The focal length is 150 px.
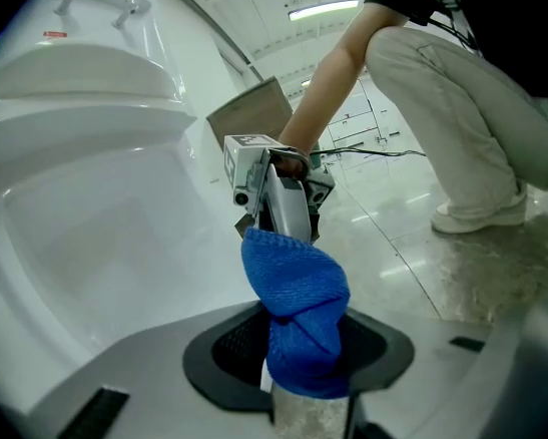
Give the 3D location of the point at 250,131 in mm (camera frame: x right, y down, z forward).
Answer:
(-139, -500, 805)

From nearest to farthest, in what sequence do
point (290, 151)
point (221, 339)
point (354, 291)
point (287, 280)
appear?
point (221, 339) → point (287, 280) → point (290, 151) → point (354, 291)

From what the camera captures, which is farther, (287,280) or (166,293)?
(166,293)

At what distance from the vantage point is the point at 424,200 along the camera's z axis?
1.193 ft

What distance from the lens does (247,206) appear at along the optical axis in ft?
0.690

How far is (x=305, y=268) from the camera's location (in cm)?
7.4

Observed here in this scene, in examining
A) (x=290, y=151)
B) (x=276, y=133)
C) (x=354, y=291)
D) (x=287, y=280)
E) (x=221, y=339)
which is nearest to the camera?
(x=221, y=339)

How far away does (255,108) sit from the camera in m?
0.739

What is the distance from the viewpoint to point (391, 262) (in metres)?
0.260

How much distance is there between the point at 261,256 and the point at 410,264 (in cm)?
32.5

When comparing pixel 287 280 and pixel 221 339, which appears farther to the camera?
pixel 287 280

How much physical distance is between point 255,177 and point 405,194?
595 millimetres

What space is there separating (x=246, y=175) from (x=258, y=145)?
0.136 ft

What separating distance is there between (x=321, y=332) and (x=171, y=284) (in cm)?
33.0

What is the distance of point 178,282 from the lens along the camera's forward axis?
28.2 centimetres

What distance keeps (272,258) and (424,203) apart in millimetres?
561

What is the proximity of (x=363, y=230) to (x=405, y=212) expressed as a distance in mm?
153

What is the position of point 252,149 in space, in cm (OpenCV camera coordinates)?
(-2.5, -8.0, 16.7)

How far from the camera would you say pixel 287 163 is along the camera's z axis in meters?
0.176

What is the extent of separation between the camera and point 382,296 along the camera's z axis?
0.688 feet

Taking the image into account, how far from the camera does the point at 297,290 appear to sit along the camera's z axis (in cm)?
7.0

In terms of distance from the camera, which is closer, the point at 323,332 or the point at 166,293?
the point at 323,332

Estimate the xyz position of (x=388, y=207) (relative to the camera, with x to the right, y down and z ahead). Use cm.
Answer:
(39.5, -4.4, 44.0)
